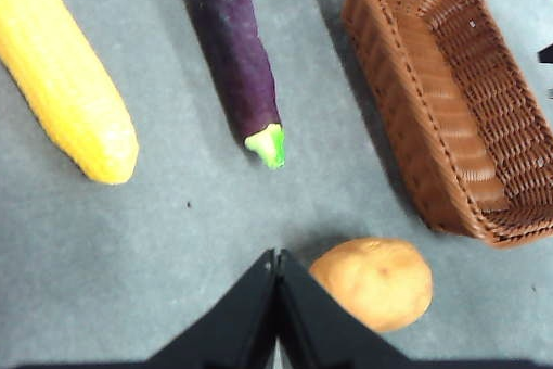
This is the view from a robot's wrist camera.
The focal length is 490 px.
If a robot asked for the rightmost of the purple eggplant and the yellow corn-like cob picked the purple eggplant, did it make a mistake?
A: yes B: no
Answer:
B
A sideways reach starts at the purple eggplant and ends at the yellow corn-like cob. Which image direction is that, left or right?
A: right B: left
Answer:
B
